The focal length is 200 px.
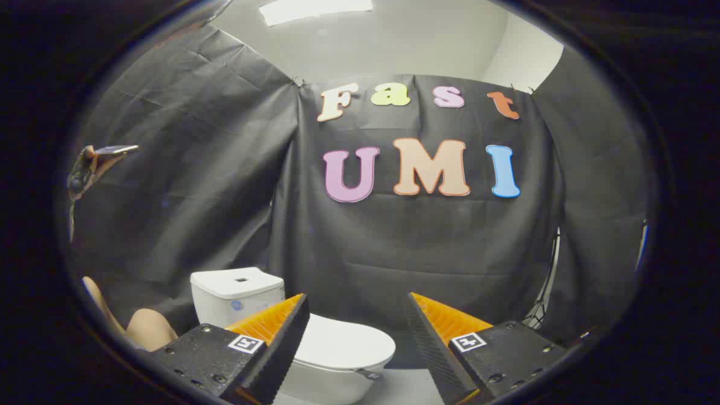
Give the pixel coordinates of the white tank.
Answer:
(236, 292)

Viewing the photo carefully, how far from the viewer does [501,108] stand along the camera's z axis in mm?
709

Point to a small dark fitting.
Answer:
(366, 374)

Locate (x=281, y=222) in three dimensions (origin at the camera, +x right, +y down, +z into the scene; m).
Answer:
(-0.335, 0.096, 0.784)

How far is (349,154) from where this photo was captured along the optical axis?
2.724ft

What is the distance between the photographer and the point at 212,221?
20.98 inches

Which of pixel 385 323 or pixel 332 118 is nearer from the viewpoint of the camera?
pixel 385 323

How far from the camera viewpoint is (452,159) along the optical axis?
0.73 m

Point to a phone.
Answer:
(105, 155)

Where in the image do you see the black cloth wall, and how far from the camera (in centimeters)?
[394, 252], 70.9 centimeters

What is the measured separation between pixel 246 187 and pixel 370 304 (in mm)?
725

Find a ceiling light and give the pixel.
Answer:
(315,3)

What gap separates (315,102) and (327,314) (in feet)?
4.00

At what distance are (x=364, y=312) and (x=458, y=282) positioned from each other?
1.326 feet

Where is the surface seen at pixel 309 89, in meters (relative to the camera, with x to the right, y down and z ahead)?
(-0.306, -0.791, 0.970)

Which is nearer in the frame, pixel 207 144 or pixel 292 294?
pixel 207 144

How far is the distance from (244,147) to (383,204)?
62.9 centimetres

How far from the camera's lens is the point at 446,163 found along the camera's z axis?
2.401 ft

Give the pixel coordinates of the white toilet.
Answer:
(327, 365)

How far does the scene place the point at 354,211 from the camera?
0.78m

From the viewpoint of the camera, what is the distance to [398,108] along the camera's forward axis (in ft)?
2.71

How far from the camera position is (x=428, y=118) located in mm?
791
